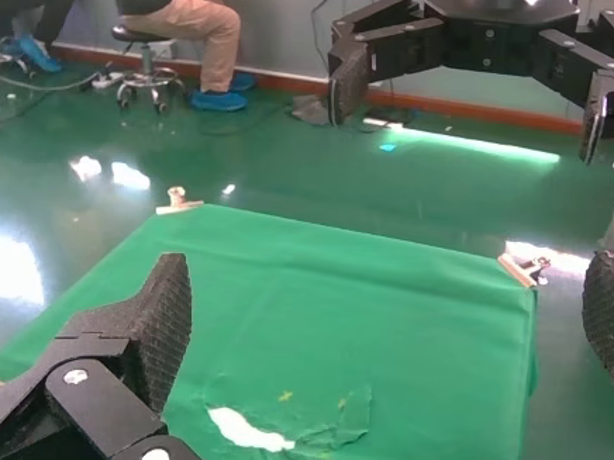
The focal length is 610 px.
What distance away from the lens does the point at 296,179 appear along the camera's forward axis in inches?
109.15

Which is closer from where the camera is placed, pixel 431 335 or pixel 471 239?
pixel 431 335

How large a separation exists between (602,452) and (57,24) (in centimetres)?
395.7

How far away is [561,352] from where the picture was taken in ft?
5.964

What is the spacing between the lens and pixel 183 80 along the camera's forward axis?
152.15 inches

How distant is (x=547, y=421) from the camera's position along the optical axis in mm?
1613

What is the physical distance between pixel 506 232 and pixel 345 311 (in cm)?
175.2

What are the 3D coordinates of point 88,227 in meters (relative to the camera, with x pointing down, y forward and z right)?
(-0.011, 2.469, -0.853)

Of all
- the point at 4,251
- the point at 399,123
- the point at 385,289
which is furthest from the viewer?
the point at 399,123

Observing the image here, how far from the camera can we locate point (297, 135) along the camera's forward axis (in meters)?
3.158

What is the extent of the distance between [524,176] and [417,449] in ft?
7.771

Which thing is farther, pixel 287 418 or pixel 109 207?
pixel 109 207

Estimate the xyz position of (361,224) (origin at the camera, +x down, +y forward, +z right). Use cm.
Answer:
(-2.3, 244.4, 22.1)

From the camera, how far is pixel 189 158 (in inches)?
117.09

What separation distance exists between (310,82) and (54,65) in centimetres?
175.2

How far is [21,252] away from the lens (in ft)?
7.619

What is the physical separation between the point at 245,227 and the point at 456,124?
8.295ft

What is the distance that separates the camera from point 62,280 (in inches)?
85.75

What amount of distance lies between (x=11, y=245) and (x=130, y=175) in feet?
2.106

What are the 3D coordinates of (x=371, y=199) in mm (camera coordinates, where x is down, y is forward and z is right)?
(-132, 2612, 278)

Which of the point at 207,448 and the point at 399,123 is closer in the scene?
the point at 207,448

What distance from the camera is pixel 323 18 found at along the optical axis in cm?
335.6

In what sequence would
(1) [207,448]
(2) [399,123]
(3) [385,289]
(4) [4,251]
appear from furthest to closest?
(2) [399,123] → (4) [4,251] → (3) [385,289] → (1) [207,448]
